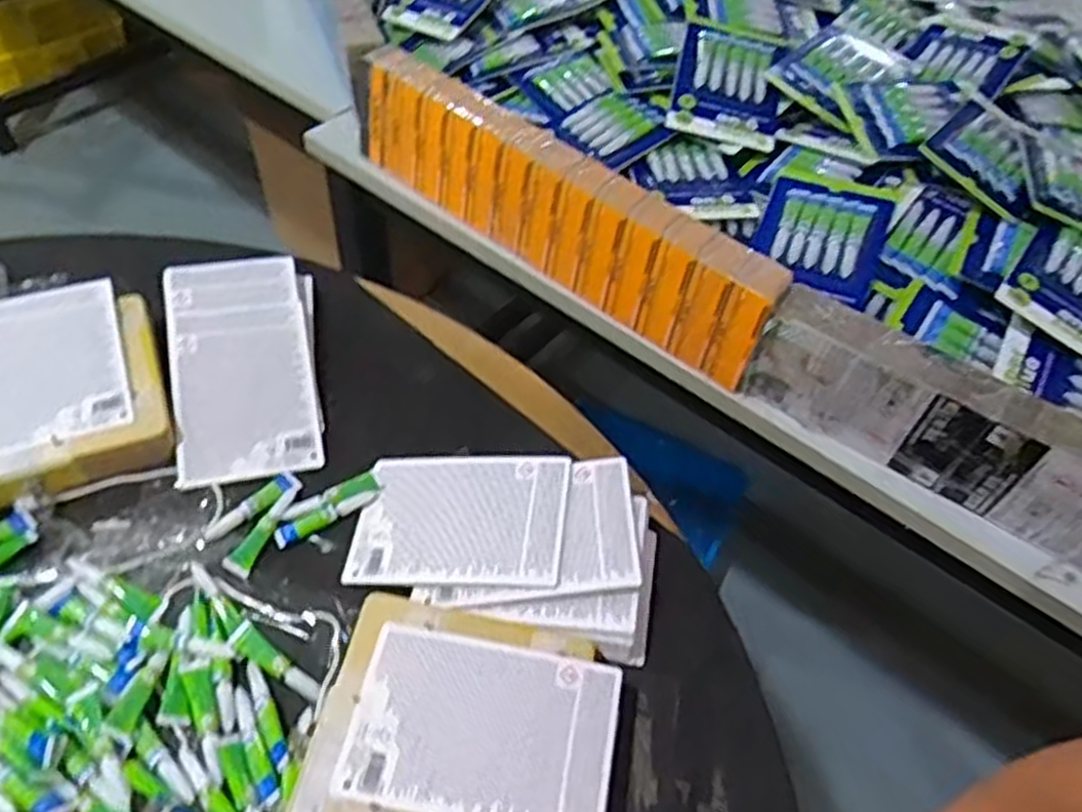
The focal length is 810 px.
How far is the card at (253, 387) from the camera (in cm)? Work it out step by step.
Endpoints: (243, 259), (243, 481)
Physical size ~ 19.7 cm
Size in pixels = 481 - 259 = 222 px
Depth = focal length * physical size / size in pixels = 810 * 19.7 / 222 = 71.9 cm
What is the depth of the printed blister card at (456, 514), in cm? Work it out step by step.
Endpoints: (356, 522), (564, 525)
Physical size ~ 16.5 cm
Size in pixels = sqrt((564 - 356)**2 + (525 - 522)**2) = 208 px
Depth = focal length * physical size / size in pixels = 810 * 16.5 / 208 = 64.3 cm
